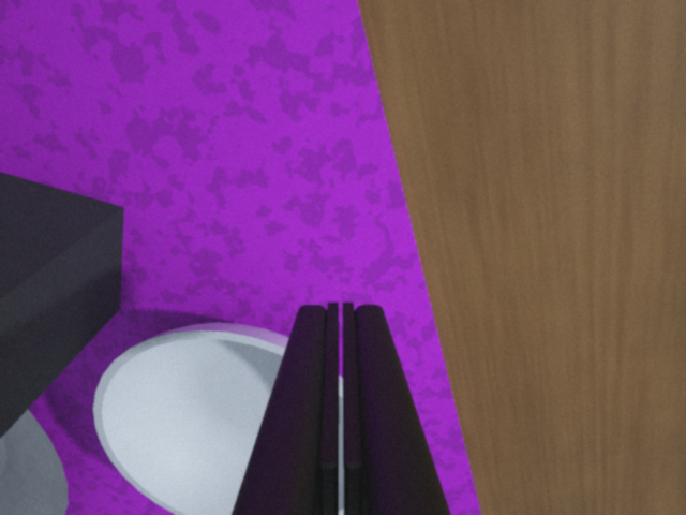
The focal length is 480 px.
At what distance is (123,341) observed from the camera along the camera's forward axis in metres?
0.19

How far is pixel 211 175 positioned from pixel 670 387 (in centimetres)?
17.4

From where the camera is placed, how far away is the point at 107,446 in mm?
174

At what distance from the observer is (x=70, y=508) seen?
0.808 ft

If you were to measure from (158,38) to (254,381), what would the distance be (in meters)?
0.12

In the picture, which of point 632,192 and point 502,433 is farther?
point 502,433

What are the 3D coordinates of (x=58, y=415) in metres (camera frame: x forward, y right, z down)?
(0.214, -0.126, 0.070)

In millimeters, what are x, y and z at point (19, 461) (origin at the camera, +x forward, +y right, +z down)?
(218, -146, 92)

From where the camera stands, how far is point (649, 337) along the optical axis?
163 mm

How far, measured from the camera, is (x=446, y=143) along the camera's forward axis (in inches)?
5.53

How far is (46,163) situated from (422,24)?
4.90 inches

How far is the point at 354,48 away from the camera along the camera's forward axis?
13.0 centimetres

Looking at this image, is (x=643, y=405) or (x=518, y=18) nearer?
(x=518, y=18)

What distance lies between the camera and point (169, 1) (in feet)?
0.42

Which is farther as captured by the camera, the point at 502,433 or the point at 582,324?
the point at 502,433

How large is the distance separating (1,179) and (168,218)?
0.05 meters

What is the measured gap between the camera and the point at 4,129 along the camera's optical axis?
15.2 cm
